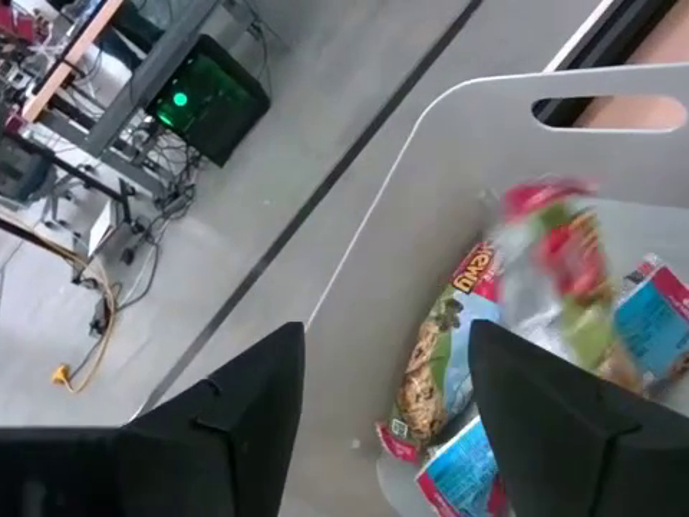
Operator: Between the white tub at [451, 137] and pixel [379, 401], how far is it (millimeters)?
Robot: 135 millimeters
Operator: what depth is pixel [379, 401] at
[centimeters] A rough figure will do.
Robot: 23 centimeters
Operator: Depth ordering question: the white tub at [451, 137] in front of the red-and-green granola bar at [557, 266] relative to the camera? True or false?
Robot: False
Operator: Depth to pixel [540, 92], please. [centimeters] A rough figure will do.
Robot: 19 centimeters
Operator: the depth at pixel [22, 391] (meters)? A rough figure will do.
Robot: 2.98 meters
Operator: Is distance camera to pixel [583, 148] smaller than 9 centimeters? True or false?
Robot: False
